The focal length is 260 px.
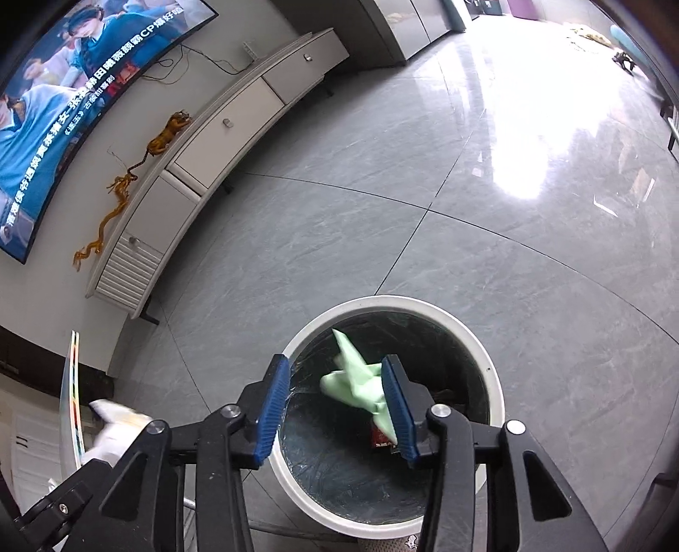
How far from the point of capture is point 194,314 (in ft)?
2.962

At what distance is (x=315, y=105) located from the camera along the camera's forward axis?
3.783 ft

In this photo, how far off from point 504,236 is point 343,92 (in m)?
1.197

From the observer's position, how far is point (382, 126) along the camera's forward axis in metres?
0.830

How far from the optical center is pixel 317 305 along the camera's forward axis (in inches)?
25.46

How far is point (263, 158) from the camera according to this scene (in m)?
1.133

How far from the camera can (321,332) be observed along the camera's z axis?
305mm

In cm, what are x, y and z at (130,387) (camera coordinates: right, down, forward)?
(-112.3, 49.6, 103.2)

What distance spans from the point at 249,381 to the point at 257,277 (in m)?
0.323

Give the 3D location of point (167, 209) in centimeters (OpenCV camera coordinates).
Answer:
(-70.5, -36.3, 88.9)

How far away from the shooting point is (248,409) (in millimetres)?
81

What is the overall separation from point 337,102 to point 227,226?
0.832 meters

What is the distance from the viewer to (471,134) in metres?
0.631

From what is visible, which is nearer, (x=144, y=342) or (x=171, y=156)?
(x=171, y=156)

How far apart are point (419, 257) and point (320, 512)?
52.2 centimetres

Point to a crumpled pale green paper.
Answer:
(361, 382)

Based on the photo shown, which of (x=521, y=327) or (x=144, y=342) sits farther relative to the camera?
(x=144, y=342)

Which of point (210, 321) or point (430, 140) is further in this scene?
point (210, 321)
